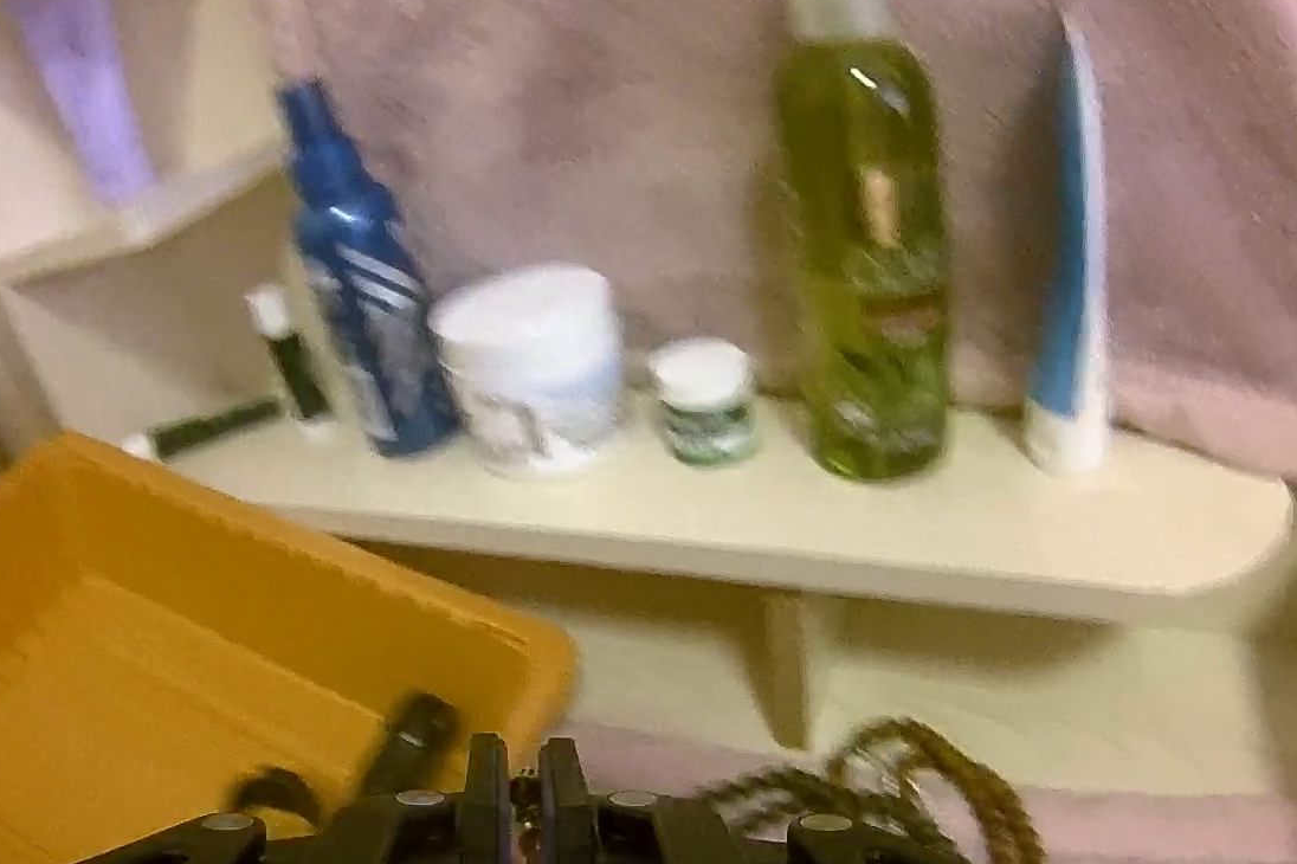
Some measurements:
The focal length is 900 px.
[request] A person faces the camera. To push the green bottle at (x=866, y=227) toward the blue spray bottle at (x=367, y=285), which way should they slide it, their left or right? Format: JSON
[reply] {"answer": "right"}
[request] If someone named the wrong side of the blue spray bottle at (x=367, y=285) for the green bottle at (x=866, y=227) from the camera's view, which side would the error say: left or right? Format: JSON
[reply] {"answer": "left"}
